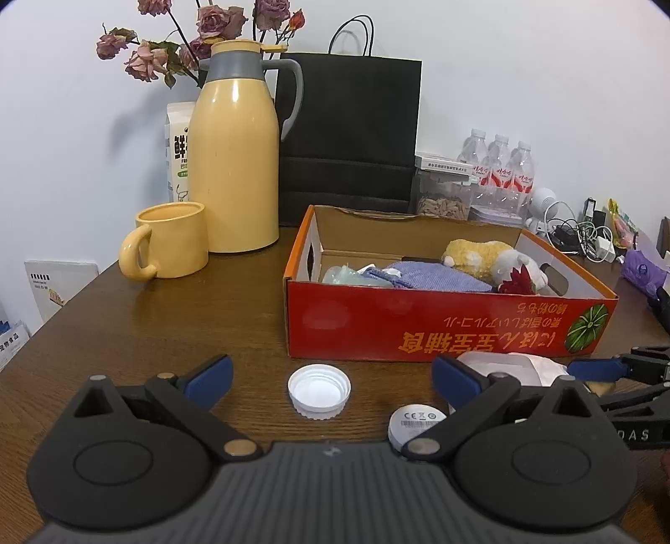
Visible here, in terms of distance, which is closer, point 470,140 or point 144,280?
point 144,280

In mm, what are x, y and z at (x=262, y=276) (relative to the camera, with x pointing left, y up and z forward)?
(87, 4, 379)

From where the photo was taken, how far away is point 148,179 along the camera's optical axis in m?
0.64

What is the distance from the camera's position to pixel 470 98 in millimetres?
560

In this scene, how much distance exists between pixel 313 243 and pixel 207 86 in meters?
0.28

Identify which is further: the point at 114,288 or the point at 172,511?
the point at 114,288

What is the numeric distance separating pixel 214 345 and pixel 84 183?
0.76 meters

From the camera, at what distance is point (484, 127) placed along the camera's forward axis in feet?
1.93

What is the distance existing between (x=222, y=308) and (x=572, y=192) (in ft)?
2.86

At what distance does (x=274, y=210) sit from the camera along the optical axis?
0.46 metres

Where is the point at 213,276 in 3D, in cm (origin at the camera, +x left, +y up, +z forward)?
(15.0, 0.4, 37.2)

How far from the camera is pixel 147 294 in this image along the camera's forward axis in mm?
321

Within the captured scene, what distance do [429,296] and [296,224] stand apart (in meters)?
0.40

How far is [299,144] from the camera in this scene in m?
0.52

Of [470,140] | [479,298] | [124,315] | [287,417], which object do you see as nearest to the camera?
[287,417]

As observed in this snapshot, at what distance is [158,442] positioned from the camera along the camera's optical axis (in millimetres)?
54

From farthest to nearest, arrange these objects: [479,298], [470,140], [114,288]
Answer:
1. [470,140]
2. [114,288]
3. [479,298]

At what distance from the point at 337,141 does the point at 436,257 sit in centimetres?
26.6

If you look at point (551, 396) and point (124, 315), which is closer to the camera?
point (551, 396)

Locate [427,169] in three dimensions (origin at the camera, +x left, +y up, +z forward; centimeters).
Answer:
(-15.9, 18.5, 48.7)

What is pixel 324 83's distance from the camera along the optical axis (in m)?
0.47

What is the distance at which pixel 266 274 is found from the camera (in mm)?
383

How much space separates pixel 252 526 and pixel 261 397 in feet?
0.59
